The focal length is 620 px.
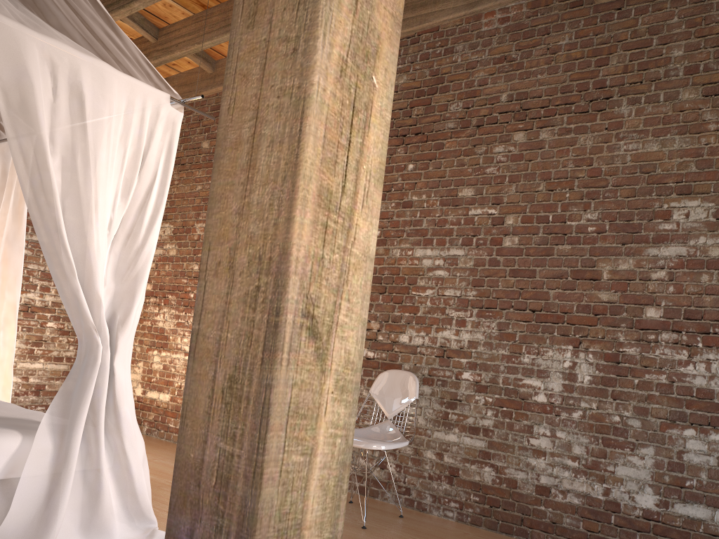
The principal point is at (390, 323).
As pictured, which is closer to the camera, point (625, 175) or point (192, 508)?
point (192, 508)

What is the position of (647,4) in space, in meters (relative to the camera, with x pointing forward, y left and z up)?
(3.52, -1.46, 1.81)

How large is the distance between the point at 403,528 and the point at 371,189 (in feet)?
8.60

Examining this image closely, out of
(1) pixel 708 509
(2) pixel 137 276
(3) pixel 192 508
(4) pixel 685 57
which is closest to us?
(3) pixel 192 508

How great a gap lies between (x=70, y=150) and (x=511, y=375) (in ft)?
8.53

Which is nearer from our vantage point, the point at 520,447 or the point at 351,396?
the point at 351,396

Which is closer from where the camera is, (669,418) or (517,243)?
(669,418)

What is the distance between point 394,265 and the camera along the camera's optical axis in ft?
14.2

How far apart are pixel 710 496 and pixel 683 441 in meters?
0.29

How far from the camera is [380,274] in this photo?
173 inches

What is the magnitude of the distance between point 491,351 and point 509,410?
37 centimetres

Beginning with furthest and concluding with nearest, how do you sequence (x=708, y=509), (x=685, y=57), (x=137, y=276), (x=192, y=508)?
1. (x=685, y=57)
2. (x=708, y=509)
3. (x=137, y=276)
4. (x=192, y=508)

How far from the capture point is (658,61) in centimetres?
346

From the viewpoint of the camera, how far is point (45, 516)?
248cm

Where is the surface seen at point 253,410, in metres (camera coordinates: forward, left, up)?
(1.26, 0.28, -0.18)

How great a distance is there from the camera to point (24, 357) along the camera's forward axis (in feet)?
19.1

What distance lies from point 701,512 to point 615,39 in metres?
2.66

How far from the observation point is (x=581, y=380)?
3.51 metres

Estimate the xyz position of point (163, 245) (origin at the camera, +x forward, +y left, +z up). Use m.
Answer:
(5.84, 2.14, 0.73)

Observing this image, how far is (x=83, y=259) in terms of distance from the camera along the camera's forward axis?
265cm

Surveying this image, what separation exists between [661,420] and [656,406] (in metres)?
0.08

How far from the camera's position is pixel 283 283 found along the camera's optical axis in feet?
4.11

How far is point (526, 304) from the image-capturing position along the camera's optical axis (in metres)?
3.75
